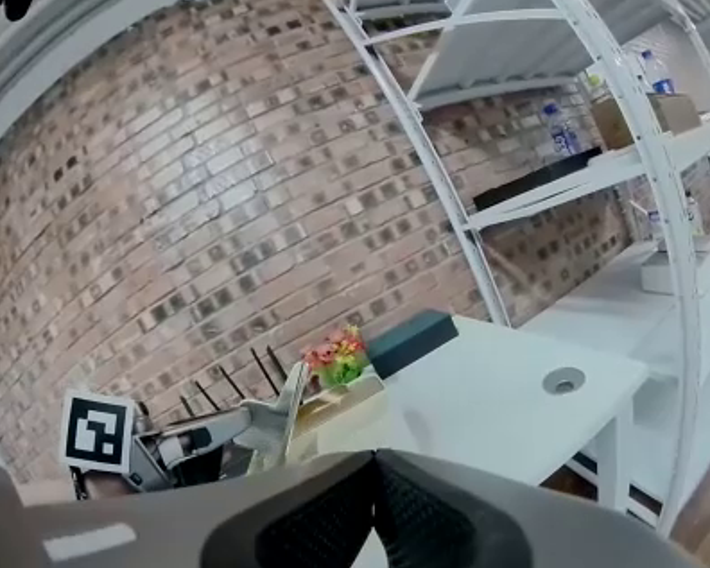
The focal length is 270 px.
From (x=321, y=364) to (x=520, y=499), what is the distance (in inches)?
19.25

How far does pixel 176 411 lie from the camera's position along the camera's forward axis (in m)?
0.720

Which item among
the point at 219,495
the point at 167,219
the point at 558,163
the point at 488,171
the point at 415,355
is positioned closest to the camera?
the point at 219,495

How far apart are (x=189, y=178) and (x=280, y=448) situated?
79.4cm

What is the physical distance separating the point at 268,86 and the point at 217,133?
210mm

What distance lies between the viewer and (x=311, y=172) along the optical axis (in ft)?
2.533

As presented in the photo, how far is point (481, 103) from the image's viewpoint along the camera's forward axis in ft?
2.710

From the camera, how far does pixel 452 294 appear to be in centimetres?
81.2

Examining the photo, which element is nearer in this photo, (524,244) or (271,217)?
(271,217)

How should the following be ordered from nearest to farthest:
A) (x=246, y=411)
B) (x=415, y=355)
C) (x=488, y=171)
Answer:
(x=246, y=411)
(x=415, y=355)
(x=488, y=171)

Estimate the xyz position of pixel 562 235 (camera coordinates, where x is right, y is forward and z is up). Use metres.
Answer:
(0.765, 0.855, 0.204)

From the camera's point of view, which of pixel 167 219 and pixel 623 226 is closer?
pixel 167 219

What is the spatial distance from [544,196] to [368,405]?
0.496m

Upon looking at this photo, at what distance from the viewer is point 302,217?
0.770 metres

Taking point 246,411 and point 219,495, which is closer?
point 219,495

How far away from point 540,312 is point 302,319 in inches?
32.33

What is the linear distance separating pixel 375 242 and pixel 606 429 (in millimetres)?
694

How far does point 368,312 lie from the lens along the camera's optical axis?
78.8 cm

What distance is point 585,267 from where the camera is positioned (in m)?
0.862

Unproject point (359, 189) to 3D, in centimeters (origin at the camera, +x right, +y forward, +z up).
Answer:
(1.1, 78.6, 27.8)

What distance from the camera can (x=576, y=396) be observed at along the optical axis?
0.272m

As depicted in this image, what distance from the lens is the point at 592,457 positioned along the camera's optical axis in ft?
1.790

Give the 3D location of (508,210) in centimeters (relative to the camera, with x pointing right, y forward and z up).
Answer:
(34.3, 55.9, 17.6)
